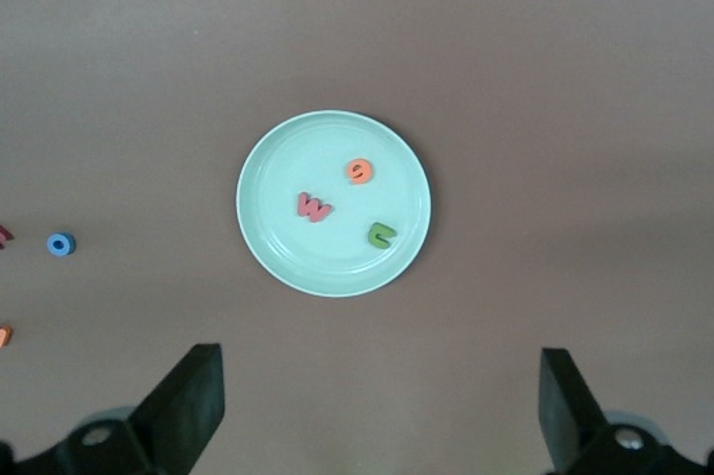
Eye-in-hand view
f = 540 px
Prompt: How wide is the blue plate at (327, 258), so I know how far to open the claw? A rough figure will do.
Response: 20 centimeters

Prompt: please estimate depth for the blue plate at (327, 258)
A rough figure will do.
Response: 59 centimeters

